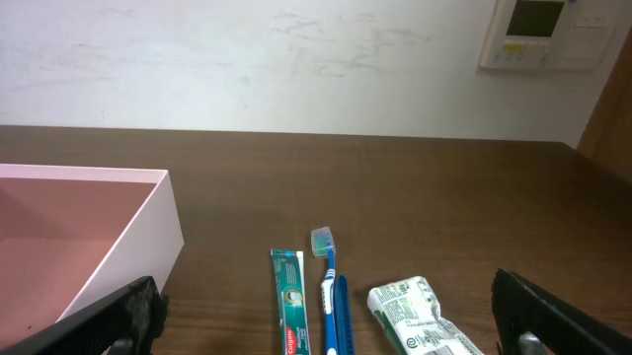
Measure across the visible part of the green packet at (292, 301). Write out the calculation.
Physical size ≈ 2.3 cm
Edges: (277, 303), (305, 301)
Size in pixels = √((305 − 277)² + (303 − 301)²) = 28 px
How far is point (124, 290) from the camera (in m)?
0.080
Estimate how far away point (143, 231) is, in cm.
25.4
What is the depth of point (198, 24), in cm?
52.2
